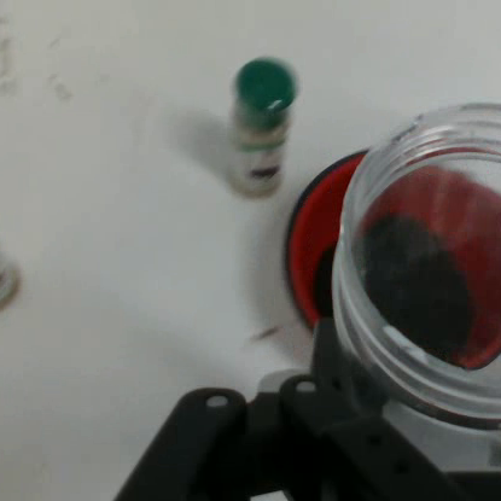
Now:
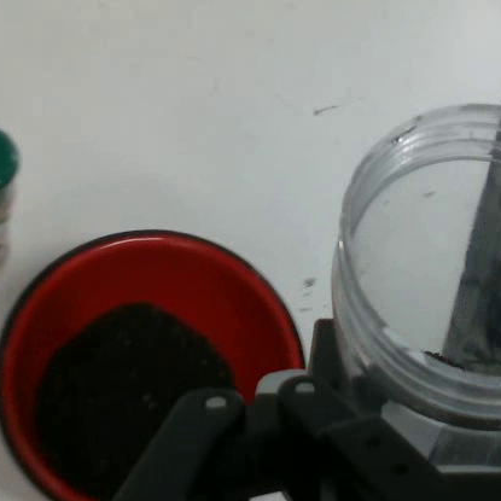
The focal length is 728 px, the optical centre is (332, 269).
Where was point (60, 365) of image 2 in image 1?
[330, 259]
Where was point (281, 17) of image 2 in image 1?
out of view
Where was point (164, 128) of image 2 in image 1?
[399, 71]
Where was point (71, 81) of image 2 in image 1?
[321, 40]
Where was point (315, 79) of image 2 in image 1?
out of view
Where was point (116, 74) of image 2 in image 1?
[356, 30]
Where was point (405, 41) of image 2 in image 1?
out of view
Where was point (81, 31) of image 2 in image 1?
out of view
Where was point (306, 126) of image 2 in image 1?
out of view
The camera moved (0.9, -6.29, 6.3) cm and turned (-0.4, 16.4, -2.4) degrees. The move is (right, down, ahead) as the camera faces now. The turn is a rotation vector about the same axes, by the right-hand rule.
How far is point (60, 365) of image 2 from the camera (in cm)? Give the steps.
Same point in image 1: (330, 259)
Lens distortion: small
With the camera's turn undone = (330, 259) rotated by (0.4, -16.4, 2.4) degrees = (116, 249)
Parallax in y = 249 - 365 = -116 px
Pixels from centre = 249 - 269 = -20 px
Depth = (focal length * move down - pixels from centre * move ahead) / parallax = (728 * (-6.29) - (-20) * 6.3) / (-116) = (-4579.12 - (-126)) / (-116) = -4453.12 / (-116) = 38.4 cm
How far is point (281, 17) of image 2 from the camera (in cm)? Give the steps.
Same point in image 1: out of view, so can't triangulate
Estimated depth ≈ 57.6 cm
